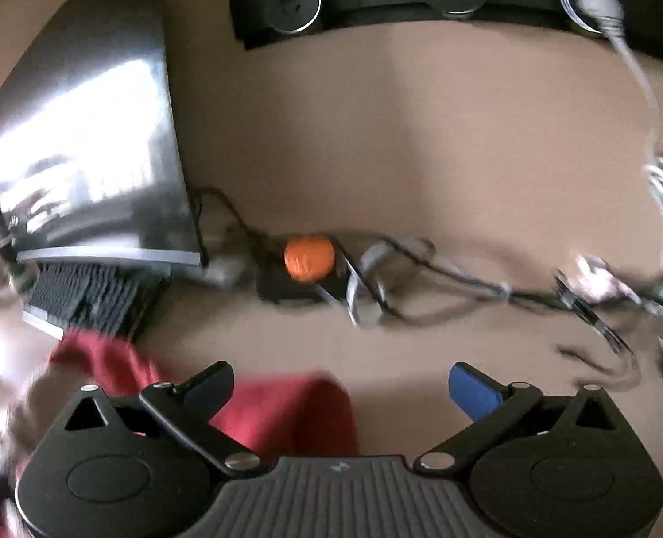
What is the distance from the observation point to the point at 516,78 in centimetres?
23.7

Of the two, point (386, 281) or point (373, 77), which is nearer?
point (373, 77)

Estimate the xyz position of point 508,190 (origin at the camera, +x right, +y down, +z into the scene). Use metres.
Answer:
(0.182, -0.084, 0.302)

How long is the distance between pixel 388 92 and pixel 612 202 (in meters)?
0.266

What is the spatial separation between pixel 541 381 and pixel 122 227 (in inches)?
19.21

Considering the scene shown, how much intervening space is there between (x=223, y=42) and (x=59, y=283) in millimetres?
469

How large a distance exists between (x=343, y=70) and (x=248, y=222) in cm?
23.4

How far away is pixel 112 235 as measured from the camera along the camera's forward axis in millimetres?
372

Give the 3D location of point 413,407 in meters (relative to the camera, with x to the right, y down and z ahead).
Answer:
(0.066, 0.111, 0.244)

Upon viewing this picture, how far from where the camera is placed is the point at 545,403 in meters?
0.074

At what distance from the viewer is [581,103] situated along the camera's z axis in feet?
0.716

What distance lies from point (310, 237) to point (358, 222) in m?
0.060

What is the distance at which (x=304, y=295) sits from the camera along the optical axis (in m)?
0.384

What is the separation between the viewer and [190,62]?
1.096ft

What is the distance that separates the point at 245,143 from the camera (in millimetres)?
379

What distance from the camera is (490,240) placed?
1.103 feet

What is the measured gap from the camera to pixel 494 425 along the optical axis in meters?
0.064

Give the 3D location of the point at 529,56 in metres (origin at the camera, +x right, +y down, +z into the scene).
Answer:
(0.180, -0.201, 0.218)

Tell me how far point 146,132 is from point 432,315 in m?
0.353

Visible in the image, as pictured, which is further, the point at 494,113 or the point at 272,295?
the point at 272,295

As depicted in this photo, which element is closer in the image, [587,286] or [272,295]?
[587,286]
